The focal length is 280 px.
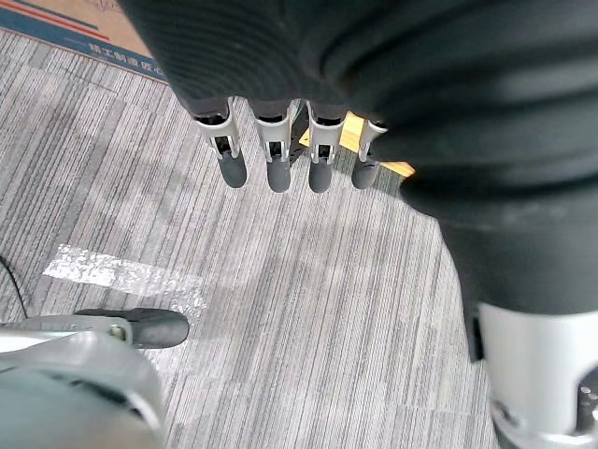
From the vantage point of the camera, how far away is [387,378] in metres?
0.67

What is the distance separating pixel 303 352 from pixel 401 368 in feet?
0.85

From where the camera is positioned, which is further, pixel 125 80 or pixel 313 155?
pixel 125 80

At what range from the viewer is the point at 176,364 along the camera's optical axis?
20.39 inches

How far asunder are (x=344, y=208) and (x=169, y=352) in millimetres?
461

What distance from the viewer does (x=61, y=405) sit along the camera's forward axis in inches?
5.59

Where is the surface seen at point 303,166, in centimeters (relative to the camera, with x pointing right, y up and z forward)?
(-0.9, 14.8, 64.0)

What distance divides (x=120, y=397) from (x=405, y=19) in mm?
224

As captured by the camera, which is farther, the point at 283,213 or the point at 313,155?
the point at 283,213

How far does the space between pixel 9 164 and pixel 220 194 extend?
34.0cm

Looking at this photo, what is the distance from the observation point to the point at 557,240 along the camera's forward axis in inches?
1.69

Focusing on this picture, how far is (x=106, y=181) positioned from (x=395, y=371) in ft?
2.40

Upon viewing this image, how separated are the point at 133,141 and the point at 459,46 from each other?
617 mm

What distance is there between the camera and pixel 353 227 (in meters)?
0.67

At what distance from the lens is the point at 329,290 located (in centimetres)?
63.4

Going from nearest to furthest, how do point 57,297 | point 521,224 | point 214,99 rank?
point 521,224 → point 214,99 → point 57,297

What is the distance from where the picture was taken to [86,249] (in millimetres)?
490

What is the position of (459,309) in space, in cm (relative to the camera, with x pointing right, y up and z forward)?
(41.0, -20.7, 76.6)

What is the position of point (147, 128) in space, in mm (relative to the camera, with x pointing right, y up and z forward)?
(-305, 198, 542)

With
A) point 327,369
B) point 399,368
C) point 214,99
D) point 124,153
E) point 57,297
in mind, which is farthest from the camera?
point 399,368

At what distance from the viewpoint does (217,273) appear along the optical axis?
55.6 cm

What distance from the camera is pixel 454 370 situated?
742mm

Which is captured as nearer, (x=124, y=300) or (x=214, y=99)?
(x=214, y=99)
